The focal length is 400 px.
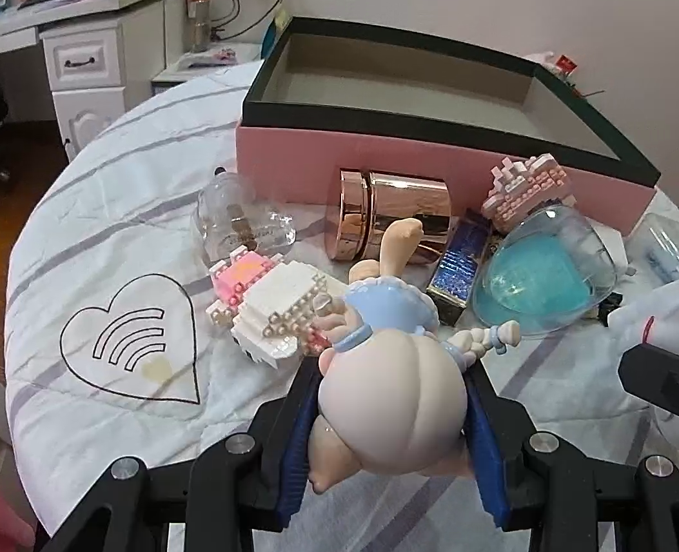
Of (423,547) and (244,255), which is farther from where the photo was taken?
(244,255)

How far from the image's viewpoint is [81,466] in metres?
0.109

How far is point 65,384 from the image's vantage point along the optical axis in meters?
0.128

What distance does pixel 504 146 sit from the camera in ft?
0.646

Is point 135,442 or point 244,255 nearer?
point 135,442

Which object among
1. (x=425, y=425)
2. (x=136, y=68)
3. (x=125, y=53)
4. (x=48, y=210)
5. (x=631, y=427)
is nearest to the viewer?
(x=425, y=425)

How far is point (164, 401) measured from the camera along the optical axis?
0.132 metres

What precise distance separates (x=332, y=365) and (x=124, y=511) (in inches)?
2.48

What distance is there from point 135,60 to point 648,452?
125.7cm

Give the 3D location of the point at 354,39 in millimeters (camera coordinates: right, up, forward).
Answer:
(10, 239, 351)

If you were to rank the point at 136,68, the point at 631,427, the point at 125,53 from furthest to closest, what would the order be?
the point at 136,68 → the point at 125,53 → the point at 631,427

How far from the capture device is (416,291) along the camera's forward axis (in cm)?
13.0

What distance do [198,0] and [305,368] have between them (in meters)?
1.415

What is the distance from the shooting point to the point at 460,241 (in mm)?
197

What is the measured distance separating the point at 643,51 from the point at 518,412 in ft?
5.895

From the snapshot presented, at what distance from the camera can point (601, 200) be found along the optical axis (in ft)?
0.724

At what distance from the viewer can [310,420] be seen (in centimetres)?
9.4

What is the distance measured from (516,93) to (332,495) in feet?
1.448

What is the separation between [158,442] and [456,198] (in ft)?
0.637

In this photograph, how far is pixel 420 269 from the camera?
19.3 centimetres

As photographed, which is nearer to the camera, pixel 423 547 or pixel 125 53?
pixel 423 547

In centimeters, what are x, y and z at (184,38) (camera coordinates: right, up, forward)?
(-56.3, 80.6, 112.2)

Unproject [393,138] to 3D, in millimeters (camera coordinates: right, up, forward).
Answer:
(27, 70, 195)
